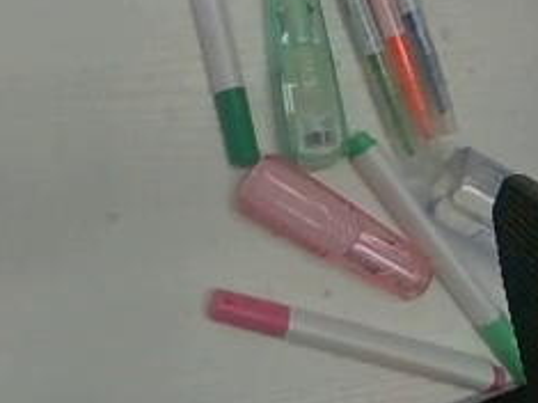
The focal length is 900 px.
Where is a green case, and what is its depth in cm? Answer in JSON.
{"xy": [303, 58], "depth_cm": 36.1}
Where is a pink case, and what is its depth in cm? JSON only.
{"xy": [333, 225], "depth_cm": 35.2}
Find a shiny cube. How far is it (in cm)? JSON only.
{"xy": [470, 195], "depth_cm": 35.1}
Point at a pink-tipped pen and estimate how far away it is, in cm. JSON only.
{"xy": [355, 340], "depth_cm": 35.1}
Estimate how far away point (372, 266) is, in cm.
35.4
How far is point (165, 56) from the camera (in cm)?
36.4
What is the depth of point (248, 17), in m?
0.371
